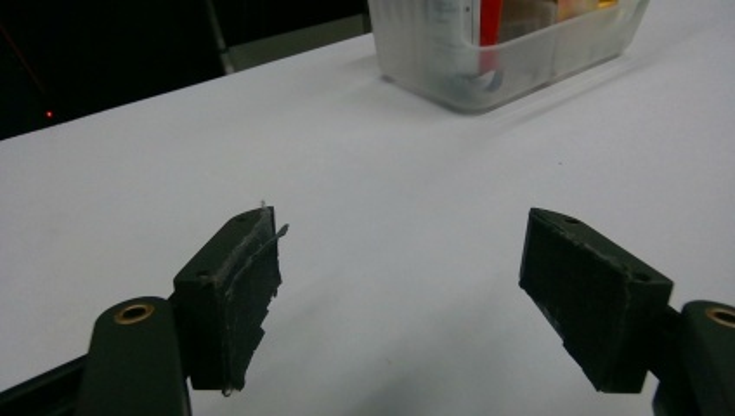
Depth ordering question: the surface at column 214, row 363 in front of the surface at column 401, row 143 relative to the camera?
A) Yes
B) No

A

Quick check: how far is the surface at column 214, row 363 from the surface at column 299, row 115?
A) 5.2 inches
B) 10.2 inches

B

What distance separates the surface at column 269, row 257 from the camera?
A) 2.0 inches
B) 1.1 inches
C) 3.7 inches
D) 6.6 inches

C

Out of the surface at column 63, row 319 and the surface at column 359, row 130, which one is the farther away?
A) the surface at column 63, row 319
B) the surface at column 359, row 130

B

